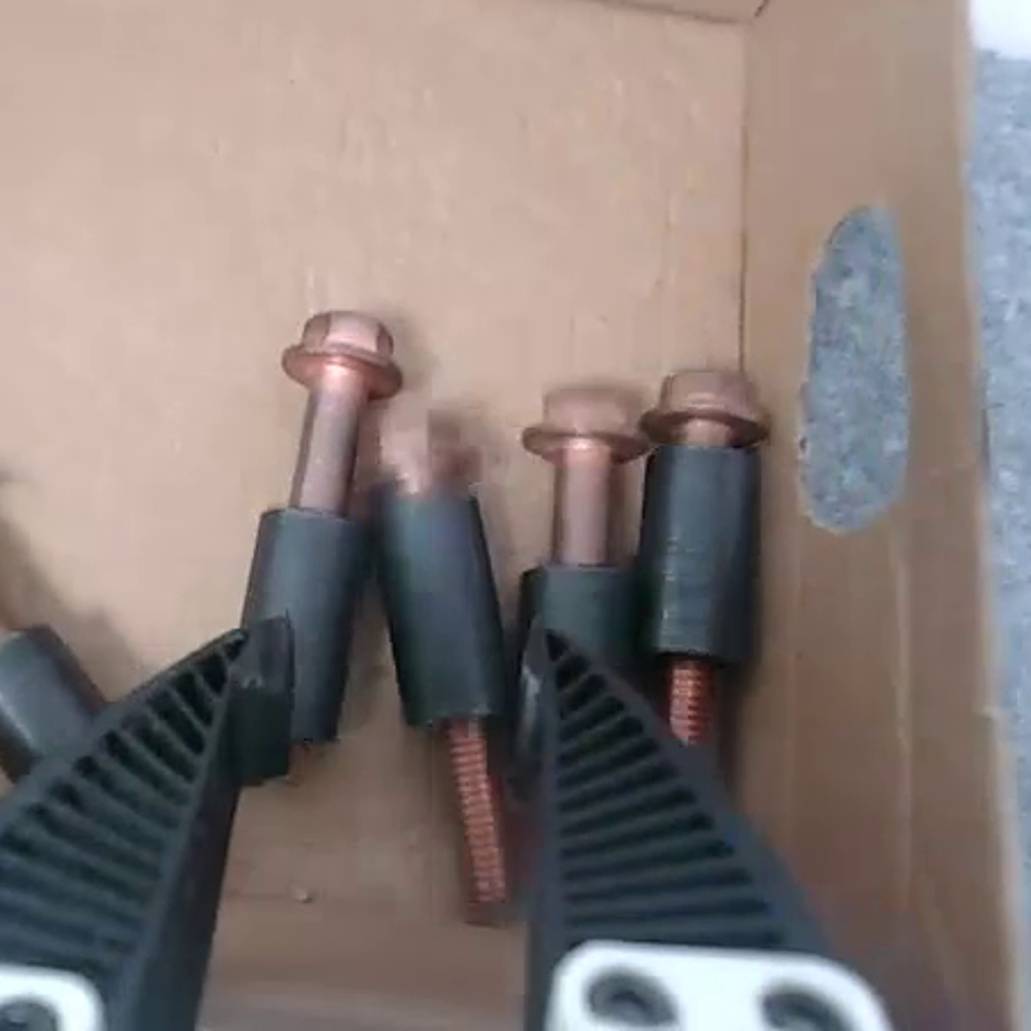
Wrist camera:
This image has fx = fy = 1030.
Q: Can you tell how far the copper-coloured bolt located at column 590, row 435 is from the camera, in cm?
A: 17.1 cm
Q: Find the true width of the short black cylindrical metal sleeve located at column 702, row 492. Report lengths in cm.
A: 1.9 cm
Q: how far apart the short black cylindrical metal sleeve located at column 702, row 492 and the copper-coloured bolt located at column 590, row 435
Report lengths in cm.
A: 2.0 cm
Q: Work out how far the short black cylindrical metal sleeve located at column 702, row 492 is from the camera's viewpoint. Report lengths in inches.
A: 6.6 in
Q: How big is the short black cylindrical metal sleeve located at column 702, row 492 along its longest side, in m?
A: 0.033 m
